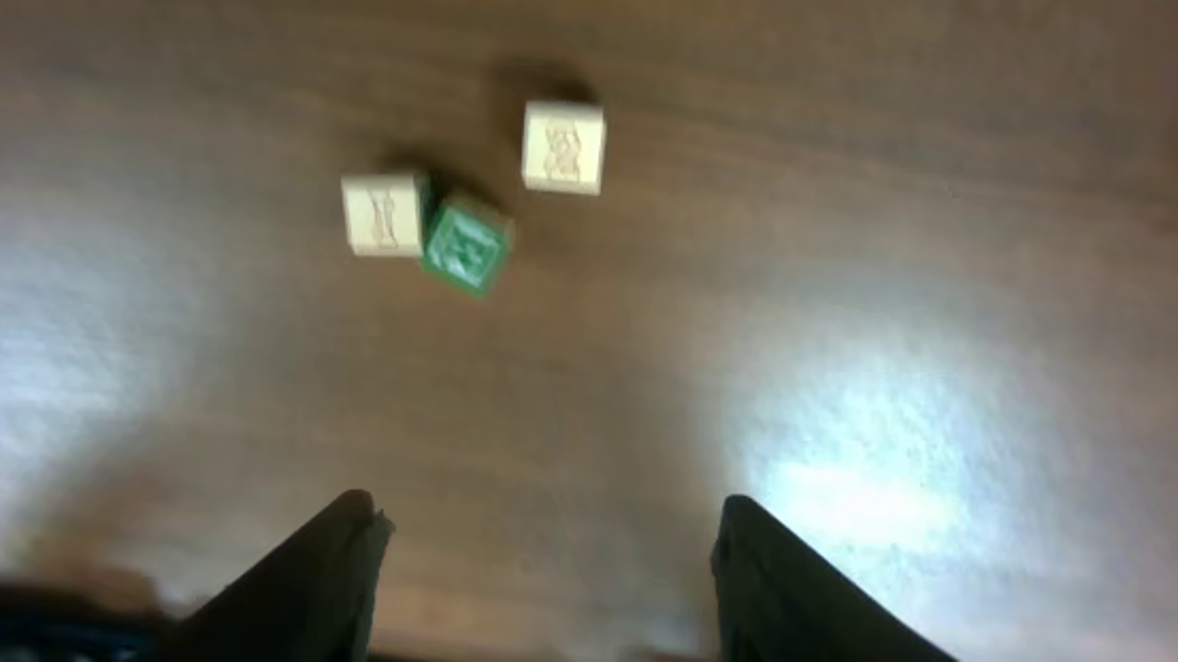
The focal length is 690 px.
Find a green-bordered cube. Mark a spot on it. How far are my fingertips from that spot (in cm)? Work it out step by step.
Where the fingertips would meet: pixel (542, 530), depth ~ 9.5 cm
Green-bordered cube: pixel (471, 233), depth ~ 28.6 cm
Ahead = object depth - fingertip depth = 28.6 - 9.5 = 19.1 cm
Right of the fingertips ~ -2.9 cm
Down from the fingertips ~ -5.3 cm
Distance = sqrt(ahead**2 + right**2 + down**2) = sqrt(19.1**2 + (-2.9)**2 + (-5.3)**2) = 20.0 cm
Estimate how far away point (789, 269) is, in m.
0.313
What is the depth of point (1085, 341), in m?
0.314
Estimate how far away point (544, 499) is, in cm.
36.3
